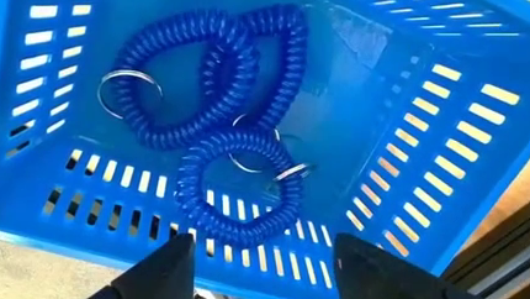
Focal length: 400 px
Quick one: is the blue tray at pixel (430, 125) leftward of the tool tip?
No.
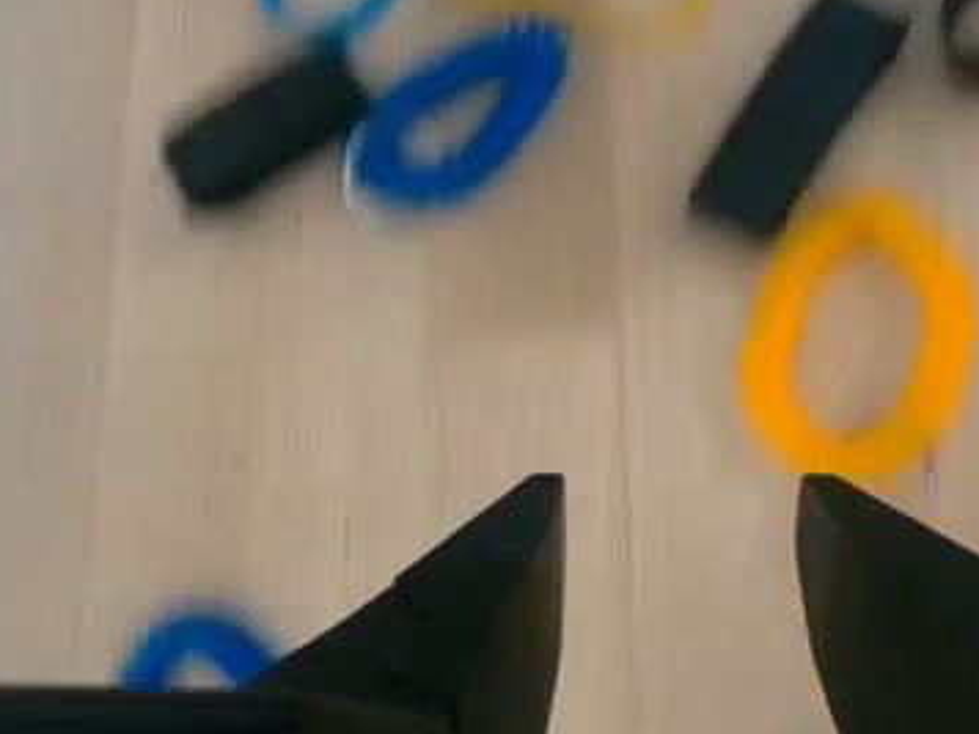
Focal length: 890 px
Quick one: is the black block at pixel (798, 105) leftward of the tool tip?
No.
